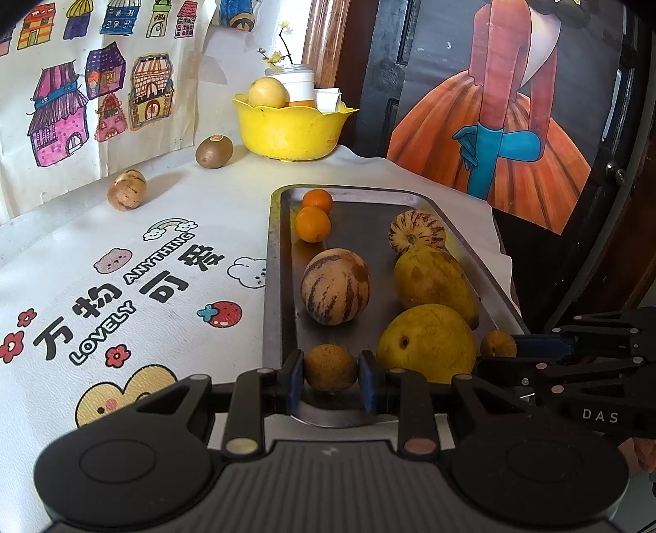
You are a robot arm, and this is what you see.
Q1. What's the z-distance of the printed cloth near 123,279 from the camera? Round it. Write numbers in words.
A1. Twenty-one centimetres.

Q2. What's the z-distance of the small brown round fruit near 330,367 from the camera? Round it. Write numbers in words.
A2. Fourteen centimetres.

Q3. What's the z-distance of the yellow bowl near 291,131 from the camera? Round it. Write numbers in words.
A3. Forty-one centimetres.

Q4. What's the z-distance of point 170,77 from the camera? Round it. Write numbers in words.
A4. Thirty centimetres.

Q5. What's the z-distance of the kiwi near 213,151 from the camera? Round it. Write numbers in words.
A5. Thirty-nine centimetres.

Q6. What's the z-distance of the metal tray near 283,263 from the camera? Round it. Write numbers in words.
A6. Twenty-four centimetres.

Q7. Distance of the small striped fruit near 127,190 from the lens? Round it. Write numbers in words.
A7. Twenty-six centimetres.

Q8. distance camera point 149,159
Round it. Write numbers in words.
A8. Thirty-five centimetres.

